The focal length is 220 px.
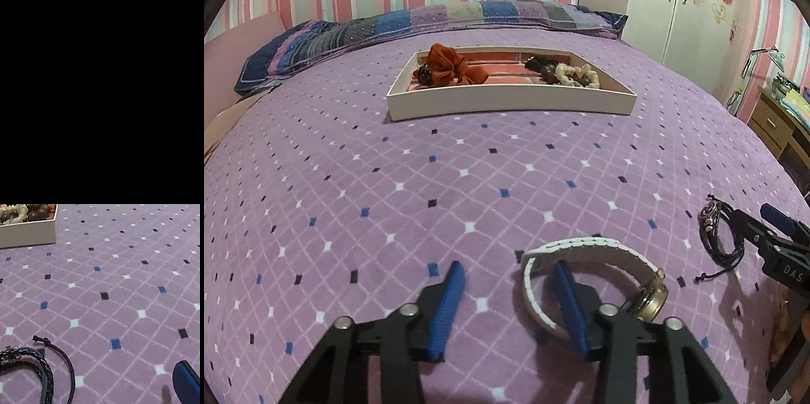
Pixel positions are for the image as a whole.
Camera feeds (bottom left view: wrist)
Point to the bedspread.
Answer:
(153, 272)

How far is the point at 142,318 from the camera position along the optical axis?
17.4 cm

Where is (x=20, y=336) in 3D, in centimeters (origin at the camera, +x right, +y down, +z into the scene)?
(-6.1, 2.5, 16.1)

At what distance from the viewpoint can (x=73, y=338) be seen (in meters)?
0.158

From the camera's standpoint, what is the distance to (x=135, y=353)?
148mm

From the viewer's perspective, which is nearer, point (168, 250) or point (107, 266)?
point (107, 266)

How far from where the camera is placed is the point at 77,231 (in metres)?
0.319

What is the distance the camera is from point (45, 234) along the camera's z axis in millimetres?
280

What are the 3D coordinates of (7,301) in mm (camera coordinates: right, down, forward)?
(-85, -2, 193)

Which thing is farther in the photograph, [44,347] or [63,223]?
[63,223]

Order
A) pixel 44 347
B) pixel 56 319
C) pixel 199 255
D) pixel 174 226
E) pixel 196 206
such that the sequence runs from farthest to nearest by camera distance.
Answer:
1. pixel 196 206
2. pixel 174 226
3. pixel 199 255
4. pixel 56 319
5. pixel 44 347

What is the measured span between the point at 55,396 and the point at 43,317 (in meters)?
0.072

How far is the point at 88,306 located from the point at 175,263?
124 millimetres

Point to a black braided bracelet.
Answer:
[46, 386]

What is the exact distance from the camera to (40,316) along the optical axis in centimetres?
17.8

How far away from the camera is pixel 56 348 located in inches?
5.89

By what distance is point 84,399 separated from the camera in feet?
0.401

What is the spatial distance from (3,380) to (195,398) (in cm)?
11.6

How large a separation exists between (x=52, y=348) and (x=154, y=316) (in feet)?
0.276
